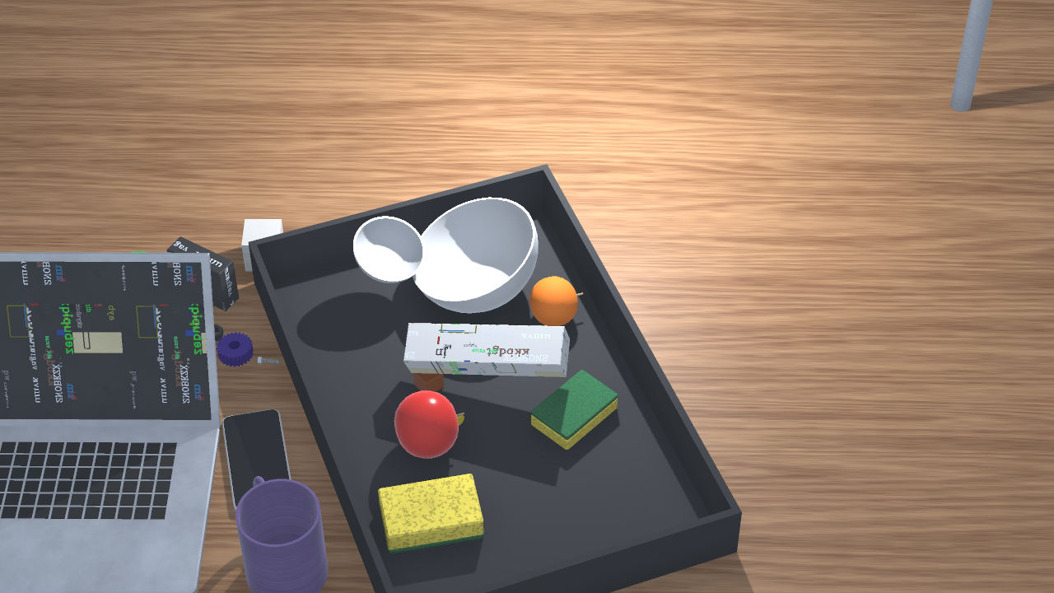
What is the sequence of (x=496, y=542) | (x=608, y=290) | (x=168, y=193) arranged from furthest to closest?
(x=168, y=193) > (x=608, y=290) > (x=496, y=542)

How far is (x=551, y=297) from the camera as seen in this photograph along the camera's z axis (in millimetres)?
2442

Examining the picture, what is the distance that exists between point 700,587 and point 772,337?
1.283ft

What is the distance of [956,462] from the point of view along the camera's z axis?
2342 mm

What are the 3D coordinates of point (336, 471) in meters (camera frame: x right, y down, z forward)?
(-0.216, 0.199, 2.260)

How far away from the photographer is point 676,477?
2.324m

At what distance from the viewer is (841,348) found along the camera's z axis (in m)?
2.464

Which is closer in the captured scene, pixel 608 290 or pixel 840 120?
pixel 608 290

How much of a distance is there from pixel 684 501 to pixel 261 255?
62.3cm

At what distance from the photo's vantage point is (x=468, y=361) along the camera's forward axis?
2.349 m

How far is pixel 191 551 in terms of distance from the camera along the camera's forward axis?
2.242 meters

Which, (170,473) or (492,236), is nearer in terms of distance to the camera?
(170,473)

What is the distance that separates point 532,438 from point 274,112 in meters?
0.684

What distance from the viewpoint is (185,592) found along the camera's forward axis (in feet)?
7.235

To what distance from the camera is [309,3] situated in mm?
2928

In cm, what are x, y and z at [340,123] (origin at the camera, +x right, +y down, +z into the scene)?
(-25.7, -23.8, 274.9)

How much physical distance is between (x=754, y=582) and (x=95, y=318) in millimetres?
815
